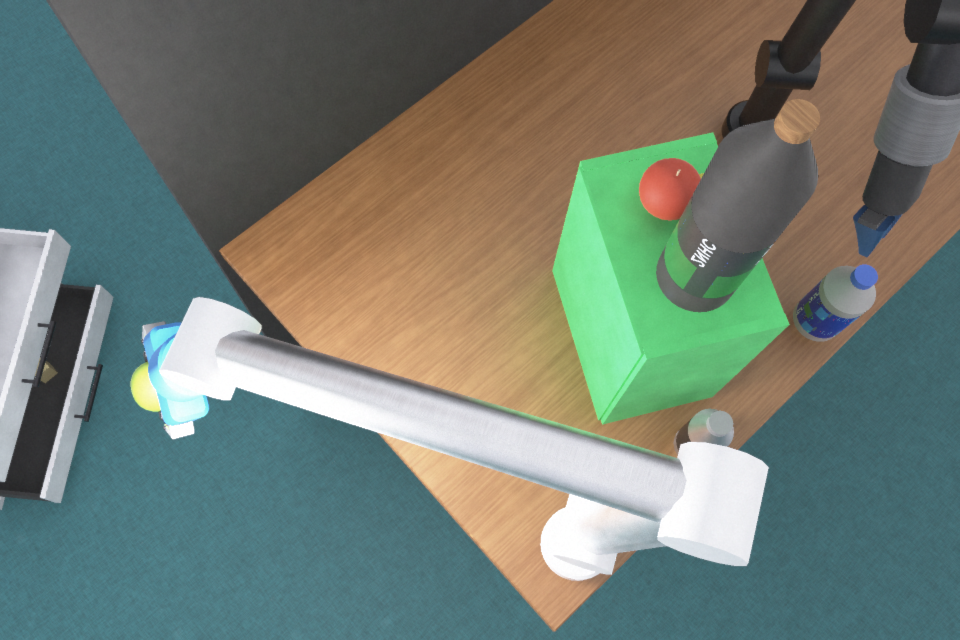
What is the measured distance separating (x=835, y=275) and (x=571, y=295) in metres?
0.349

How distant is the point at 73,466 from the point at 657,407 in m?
1.532

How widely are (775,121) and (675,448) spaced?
613 millimetres

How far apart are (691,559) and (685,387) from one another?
1.078 meters

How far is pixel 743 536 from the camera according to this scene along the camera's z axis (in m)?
0.654

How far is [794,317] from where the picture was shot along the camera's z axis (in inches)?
49.64

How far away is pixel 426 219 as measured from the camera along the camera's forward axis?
4.288 feet

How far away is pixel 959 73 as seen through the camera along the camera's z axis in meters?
0.731

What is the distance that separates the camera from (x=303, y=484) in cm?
208.9

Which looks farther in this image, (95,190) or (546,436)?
(95,190)

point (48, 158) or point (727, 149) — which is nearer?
point (727, 149)

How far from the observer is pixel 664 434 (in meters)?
1.203

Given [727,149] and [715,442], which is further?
[715,442]

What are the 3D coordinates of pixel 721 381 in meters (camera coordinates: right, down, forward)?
(0.315, 0.080, 1.135)

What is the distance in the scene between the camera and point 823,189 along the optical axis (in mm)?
1340

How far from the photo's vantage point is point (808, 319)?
4.004 ft

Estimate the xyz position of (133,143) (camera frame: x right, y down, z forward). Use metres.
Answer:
(-0.952, -0.485, 2.395)
